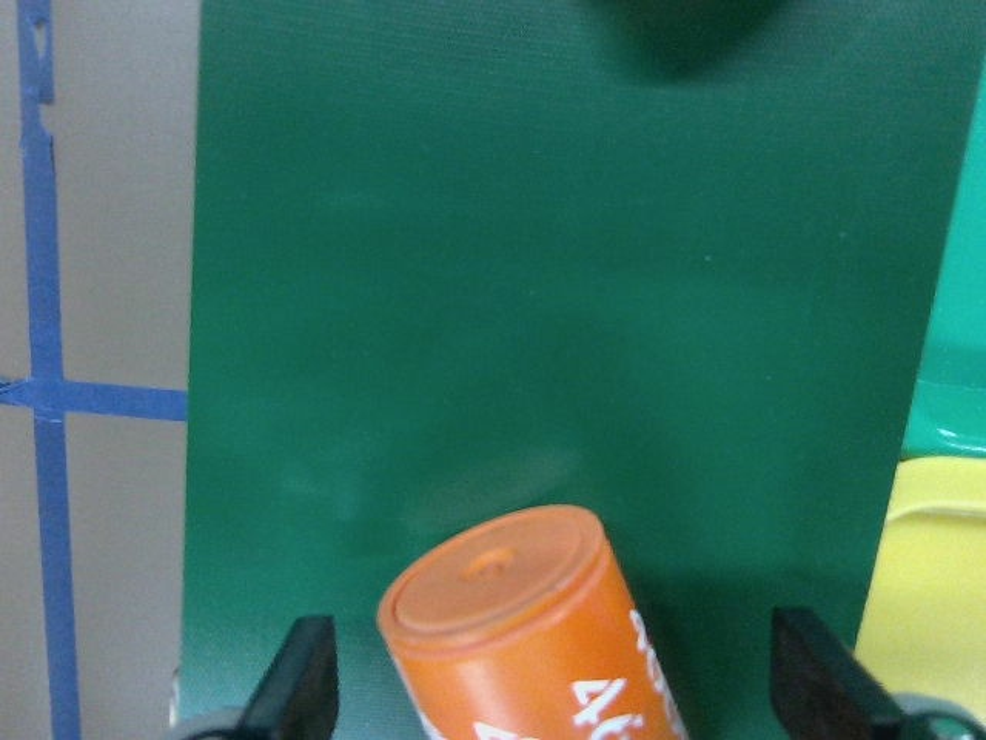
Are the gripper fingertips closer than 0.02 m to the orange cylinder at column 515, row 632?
no
